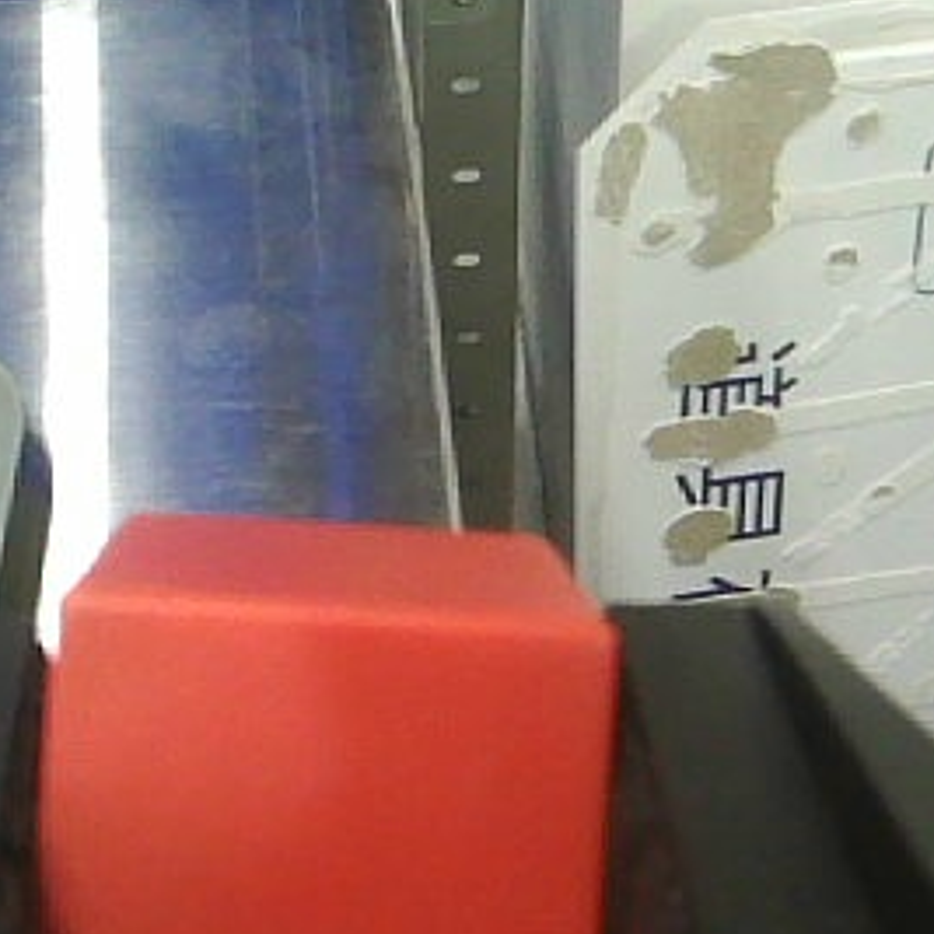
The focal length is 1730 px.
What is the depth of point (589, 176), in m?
0.867
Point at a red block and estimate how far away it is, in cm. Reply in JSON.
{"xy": [330, 739], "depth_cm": 9.5}
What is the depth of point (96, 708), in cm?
9.5
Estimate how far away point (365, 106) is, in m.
0.546
